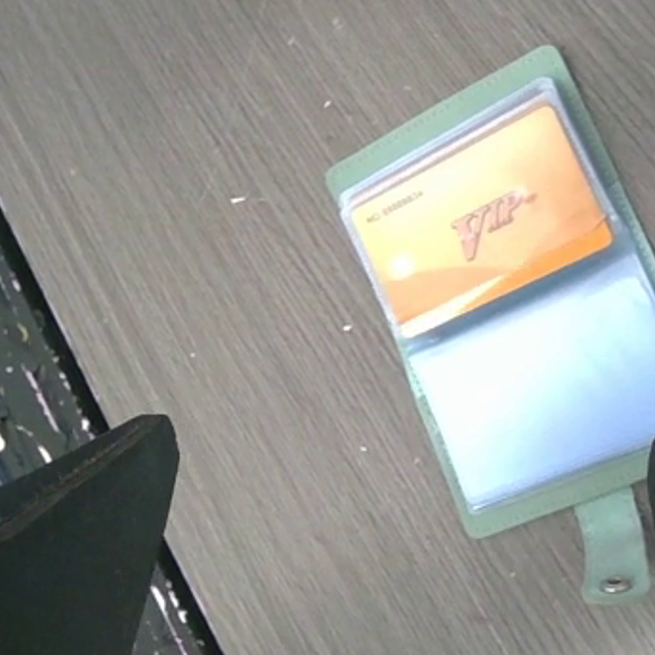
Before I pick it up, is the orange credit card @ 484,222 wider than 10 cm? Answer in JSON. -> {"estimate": false}
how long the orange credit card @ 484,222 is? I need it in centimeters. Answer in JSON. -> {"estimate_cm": 8.5}
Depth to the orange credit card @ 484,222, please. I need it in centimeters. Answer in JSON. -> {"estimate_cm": 29.8}
